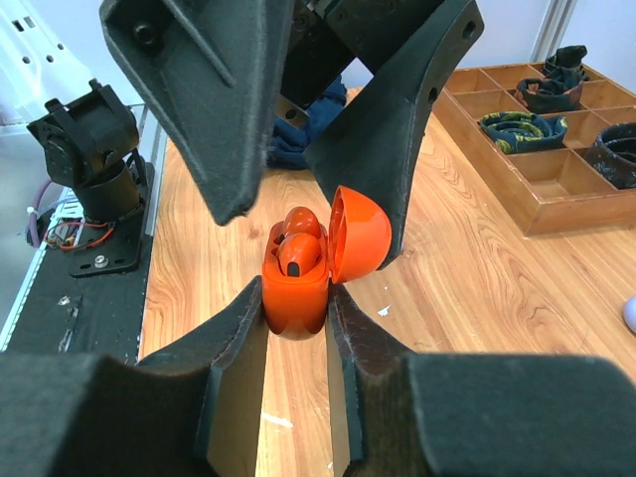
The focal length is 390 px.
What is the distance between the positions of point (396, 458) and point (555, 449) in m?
0.020

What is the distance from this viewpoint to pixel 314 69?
18.3 cm

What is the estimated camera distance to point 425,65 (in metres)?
0.159

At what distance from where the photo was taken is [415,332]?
1.139 ft

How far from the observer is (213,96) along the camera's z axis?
4.04 inches

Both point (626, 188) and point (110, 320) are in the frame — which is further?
point (626, 188)

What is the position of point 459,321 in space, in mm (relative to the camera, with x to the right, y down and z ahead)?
(133, 78, 353)

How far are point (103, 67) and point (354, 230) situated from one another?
0.705m

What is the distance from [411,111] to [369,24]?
0.041 meters

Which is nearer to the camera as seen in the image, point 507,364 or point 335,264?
point 507,364

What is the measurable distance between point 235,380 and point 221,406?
0.038ft

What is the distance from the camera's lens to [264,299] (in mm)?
115

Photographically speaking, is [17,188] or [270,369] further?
[17,188]

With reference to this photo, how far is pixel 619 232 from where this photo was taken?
1.401 feet

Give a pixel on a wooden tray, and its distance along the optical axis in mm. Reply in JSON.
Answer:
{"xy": [537, 213], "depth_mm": 405}

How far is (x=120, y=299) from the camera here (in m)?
0.382

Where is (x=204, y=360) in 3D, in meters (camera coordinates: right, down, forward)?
(-0.021, 0.024, 0.074)

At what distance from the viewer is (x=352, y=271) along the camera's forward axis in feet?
0.364
